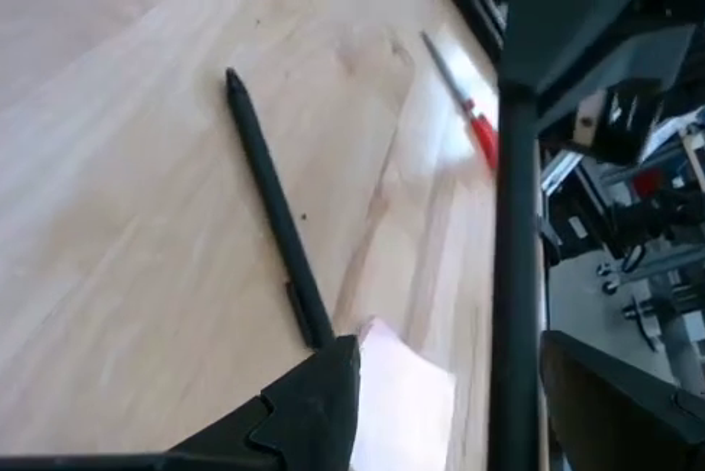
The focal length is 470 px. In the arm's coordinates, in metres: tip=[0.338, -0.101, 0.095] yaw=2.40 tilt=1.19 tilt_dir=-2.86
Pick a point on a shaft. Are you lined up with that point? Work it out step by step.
Shaft: at (516, 218)
Spot straight below the gripper: (208, 414)
Error right in the image ≈ -0.011 m (measured in the arm's xy plane; from this camera angle, the point appears right of the landing spot)
Error up in the image ≈ 0.018 m
Image right, in the arm's axes = (cos(yaw), sin(yaw)) = (cos(2.40), sin(2.40)) = (-0.737, 0.675)
Image up, in the arm's axes = (-sin(yaw), cos(yaw)) = (-0.675, -0.737)
Move = error right × image right + error up × image up = -0.011 × (-0.737, 0.675) + 0.018 × (-0.675, -0.737) = (-0.004, -0.021) m
Goal = tip + move = (0.338, -0.101) + (-0.004, -0.021) = (0.334, -0.122) m
Distance to move = √((-0.004)² + (-0.021)²) = 0.021 m
Lined up (within 0.02 m)? 0.021 ≥ 0.02, so no
